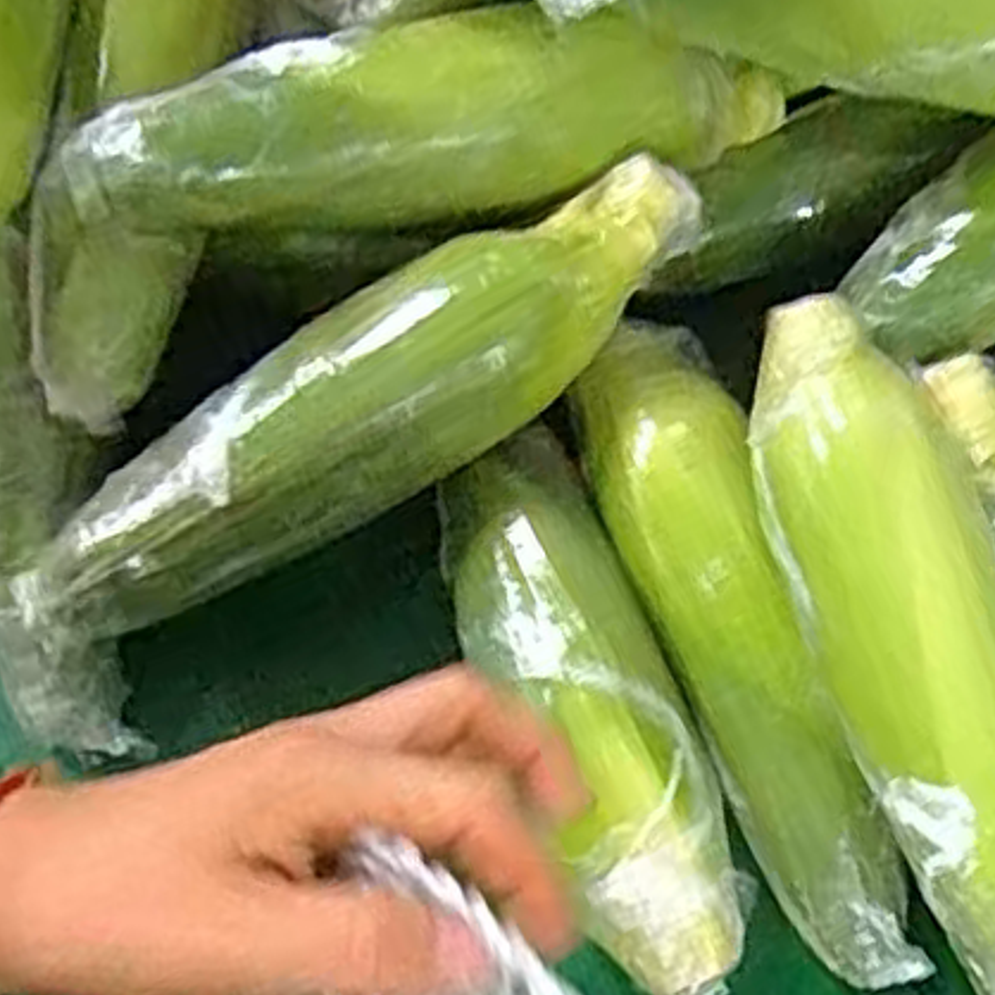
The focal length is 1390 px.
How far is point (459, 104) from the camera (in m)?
0.422
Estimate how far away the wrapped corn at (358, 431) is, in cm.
44.7
